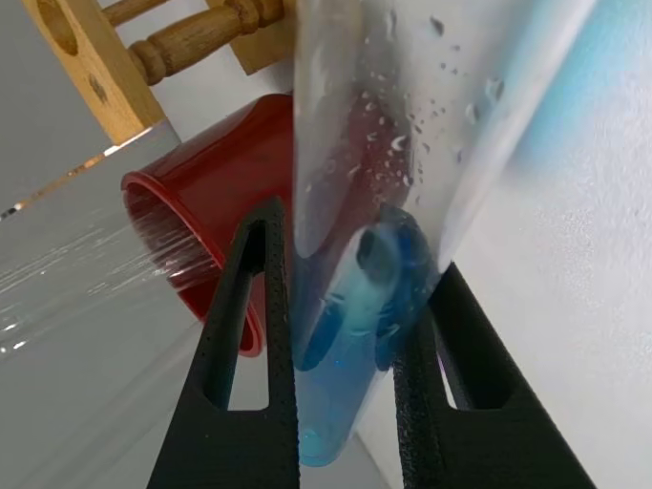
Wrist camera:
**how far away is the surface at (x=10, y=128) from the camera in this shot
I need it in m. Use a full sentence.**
In camera coordinates, the surface at (x=10, y=128) has a depth of 0.357 meters.

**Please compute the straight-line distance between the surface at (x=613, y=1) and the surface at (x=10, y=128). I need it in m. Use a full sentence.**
A string stretched from the surface at (x=613, y=1) to the surface at (x=10, y=128) would measure 0.332 meters.

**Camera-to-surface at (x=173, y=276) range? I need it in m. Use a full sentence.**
The distance from the camera to the surface at (x=173, y=276) is 0.253 meters.

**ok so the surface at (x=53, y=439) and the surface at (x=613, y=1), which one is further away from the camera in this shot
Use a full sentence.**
Between the surface at (x=53, y=439) and the surface at (x=613, y=1), the one lying at greater depth is the surface at (x=53, y=439).

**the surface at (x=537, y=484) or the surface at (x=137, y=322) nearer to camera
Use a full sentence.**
Looking at the surface at (x=537, y=484) and the surface at (x=137, y=322), the camera sits closer to the surface at (x=537, y=484).

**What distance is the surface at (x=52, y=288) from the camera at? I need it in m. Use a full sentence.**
The camera is separated from the surface at (x=52, y=288) by 0.375 meters.

